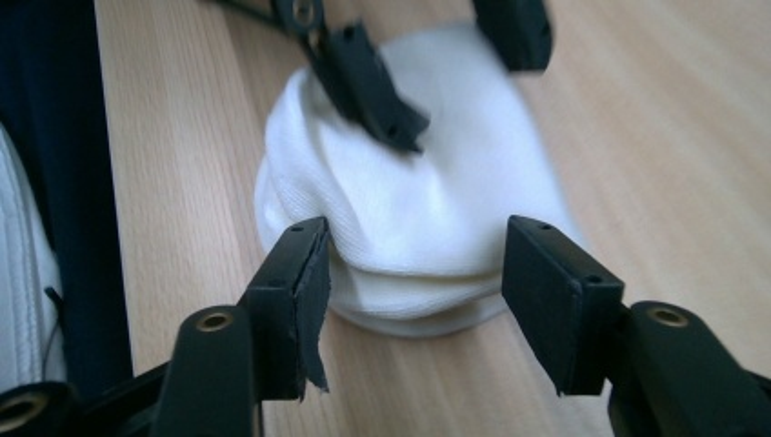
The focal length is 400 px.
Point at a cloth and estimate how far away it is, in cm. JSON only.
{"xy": [415, 208], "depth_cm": 9.6}
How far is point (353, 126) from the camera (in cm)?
10.1
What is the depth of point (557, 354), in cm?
7.0
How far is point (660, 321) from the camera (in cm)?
6.1
